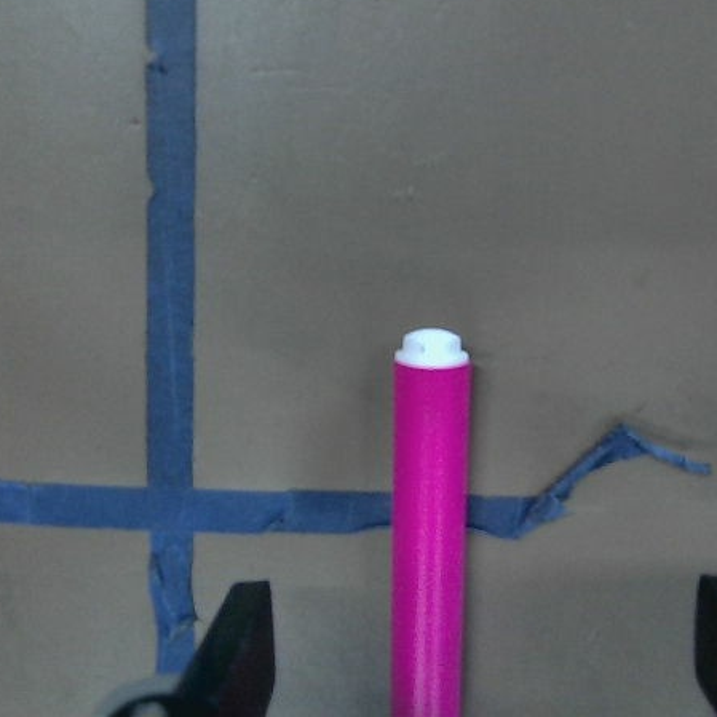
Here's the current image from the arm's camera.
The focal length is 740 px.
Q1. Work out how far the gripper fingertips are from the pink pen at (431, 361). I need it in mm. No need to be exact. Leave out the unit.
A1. 55

